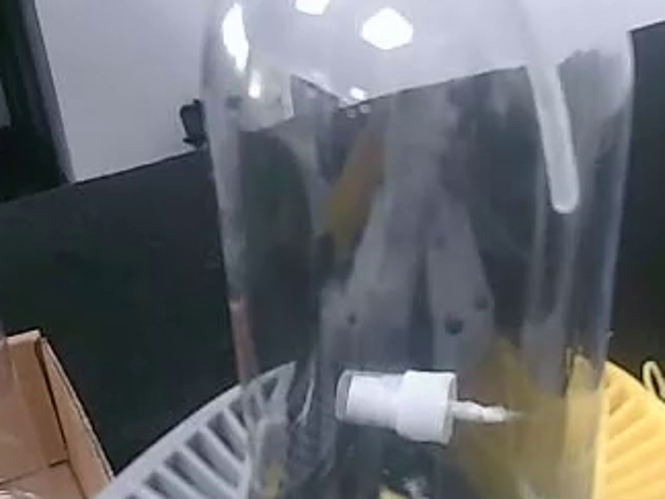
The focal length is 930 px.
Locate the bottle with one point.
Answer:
[421,179]

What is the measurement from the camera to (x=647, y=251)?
45.8cm

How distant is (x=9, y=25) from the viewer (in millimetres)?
1572

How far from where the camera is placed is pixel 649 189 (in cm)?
52.1

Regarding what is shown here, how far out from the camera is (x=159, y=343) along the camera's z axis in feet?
1.348

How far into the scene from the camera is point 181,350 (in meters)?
0.406

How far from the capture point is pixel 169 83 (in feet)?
5.858
